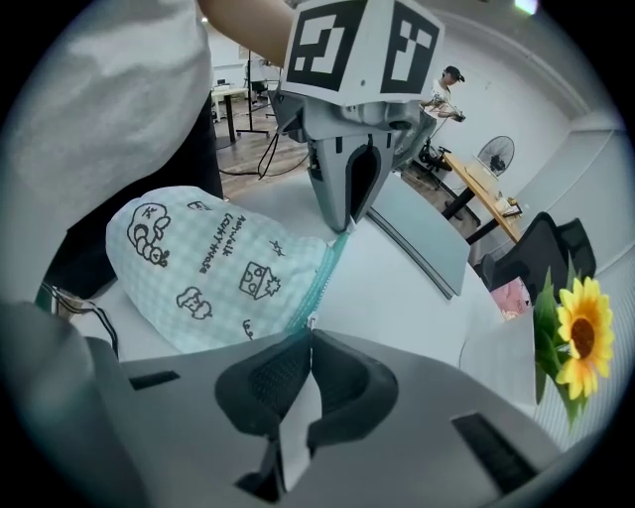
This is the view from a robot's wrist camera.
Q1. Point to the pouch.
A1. (203, 263)

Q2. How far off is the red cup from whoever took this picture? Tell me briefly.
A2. I can't spot any red cup.

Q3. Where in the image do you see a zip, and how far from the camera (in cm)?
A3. (324, 267), 13.0 cm

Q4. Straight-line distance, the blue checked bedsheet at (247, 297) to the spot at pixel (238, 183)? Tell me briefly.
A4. This photo doesn't show any blue checked bedsheet.

